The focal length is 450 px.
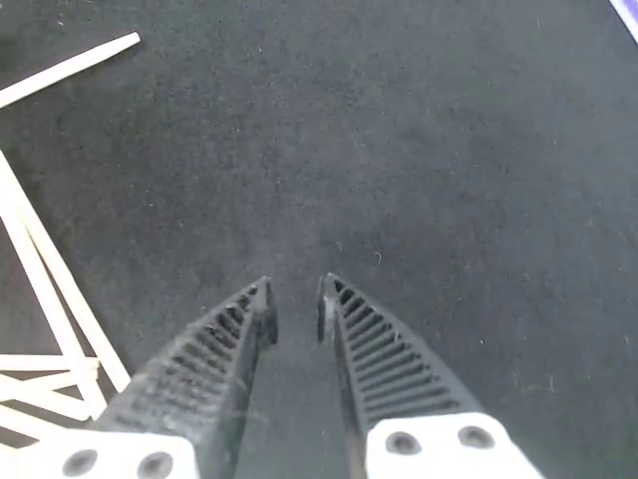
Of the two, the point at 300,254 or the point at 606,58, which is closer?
the point at 300,254

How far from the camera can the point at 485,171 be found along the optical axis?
218 mm

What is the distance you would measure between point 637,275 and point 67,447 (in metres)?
0.24

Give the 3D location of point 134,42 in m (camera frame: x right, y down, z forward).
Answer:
(-0.082, -0.087, 0.207)

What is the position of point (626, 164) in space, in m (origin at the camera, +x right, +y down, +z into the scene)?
(0.158, -0.035, 0.228)

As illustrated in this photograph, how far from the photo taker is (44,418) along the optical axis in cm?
16.5

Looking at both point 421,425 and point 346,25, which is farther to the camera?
point 346,25

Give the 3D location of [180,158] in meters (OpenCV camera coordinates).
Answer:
(-0.058, -0.033, 0.199)

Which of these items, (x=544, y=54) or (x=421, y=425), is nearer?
(x=421, y=425)

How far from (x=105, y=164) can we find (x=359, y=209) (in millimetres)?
111

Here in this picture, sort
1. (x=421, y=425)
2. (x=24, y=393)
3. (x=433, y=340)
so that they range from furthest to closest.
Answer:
(x=433, y=340) > (x=24, y=393) > (x=421, y=425)

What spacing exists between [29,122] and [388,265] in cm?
16.6

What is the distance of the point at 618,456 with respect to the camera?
0.19 metres

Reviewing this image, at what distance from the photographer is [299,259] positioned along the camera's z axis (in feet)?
0.64

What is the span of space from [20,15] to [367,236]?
0.609 ft

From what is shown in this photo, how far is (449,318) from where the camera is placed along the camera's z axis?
7.83 inches

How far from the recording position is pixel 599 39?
0.807ft

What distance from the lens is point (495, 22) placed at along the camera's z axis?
9.41 inches

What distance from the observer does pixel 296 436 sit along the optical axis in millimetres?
178

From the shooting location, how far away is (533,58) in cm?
23.7

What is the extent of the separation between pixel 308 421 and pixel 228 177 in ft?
0.35

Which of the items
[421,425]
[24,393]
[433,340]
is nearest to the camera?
[421,425]

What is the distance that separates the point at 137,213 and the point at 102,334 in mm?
50
